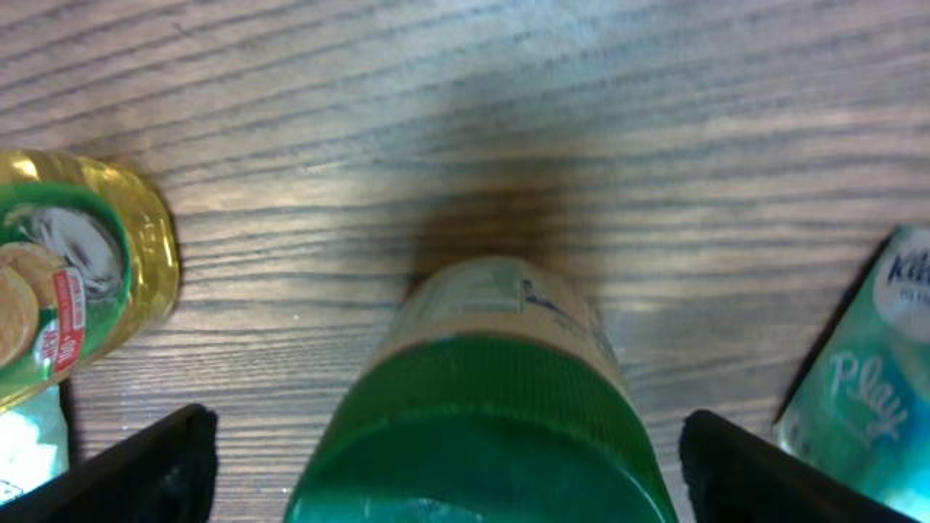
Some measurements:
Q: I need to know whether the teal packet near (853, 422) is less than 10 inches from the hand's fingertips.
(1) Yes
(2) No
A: (1)
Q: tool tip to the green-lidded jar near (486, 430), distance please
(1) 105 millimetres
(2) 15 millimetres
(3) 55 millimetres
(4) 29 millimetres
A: (4)
